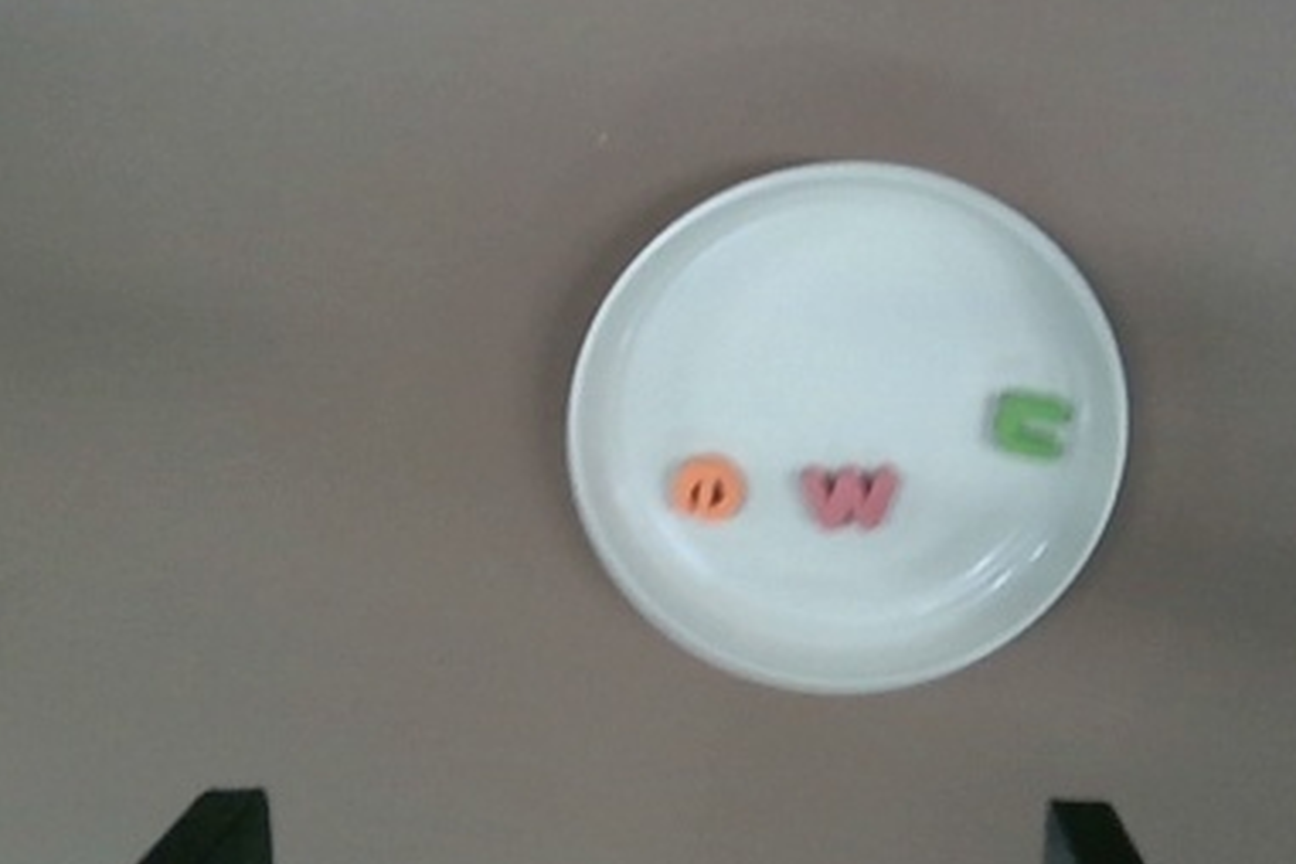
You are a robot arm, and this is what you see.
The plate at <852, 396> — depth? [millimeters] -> 485 millimeters.
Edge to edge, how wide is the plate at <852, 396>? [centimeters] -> 19.9 centimeters.
